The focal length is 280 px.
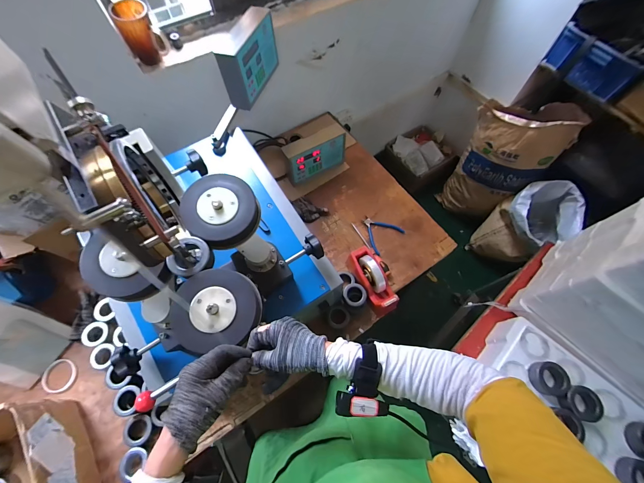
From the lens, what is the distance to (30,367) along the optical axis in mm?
749

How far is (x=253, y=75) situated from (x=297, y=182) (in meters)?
0.369

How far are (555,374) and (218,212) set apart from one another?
81.1cm

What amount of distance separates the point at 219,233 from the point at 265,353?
0.707 feet

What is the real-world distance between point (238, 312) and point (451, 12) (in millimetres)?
1512

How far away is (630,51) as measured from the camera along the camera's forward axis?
88.2 centimetres

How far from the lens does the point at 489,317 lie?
2.567ft

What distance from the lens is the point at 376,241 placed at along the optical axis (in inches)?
36.94

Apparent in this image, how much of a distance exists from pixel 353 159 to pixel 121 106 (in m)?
0.775

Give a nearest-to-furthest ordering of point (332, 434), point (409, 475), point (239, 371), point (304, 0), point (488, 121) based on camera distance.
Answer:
point (409, 475) < point (239, 371) < point (332, 434) < point (304, 0) < point (488, 121)

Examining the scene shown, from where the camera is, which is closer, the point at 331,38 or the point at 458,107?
the point at 331,38

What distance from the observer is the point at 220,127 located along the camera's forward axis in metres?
0.767

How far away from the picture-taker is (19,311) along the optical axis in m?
0.719

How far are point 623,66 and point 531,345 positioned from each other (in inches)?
37.01

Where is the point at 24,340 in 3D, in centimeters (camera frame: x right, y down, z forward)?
(-79.6, 26.6, 73.7)

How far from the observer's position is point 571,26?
3.093 ft

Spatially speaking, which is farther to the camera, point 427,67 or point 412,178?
point 412,178

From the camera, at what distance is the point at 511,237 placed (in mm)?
1350

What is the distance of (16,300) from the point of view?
2.361 ft

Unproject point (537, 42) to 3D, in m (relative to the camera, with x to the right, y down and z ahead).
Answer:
(0.824, -0.763, 1.054)

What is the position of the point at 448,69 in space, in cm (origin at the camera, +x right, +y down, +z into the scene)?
(64.1, -87.1, 139.8)

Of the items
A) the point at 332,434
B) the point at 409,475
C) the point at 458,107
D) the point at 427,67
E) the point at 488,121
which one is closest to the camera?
the point at 409,475

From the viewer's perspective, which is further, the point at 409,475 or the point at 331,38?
the point at 331,38
